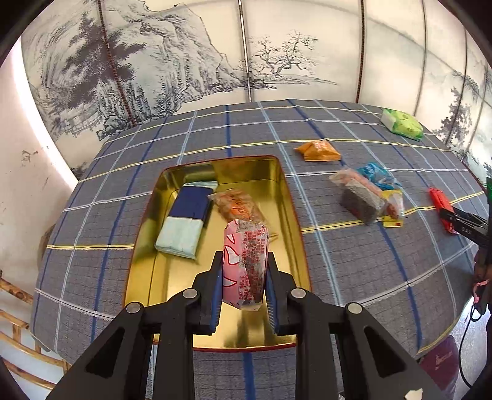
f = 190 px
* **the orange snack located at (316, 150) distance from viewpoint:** 30.4 cm
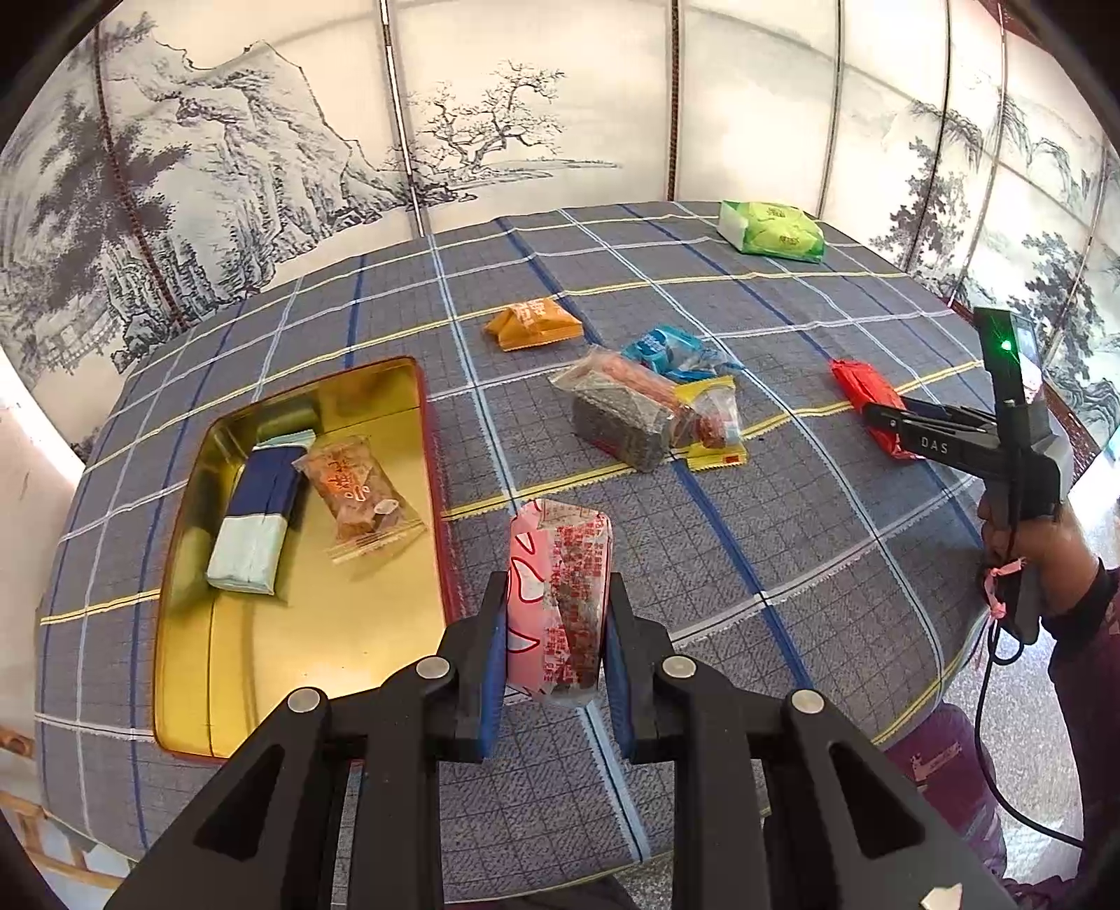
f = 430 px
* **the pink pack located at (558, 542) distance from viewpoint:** 9.7 cm
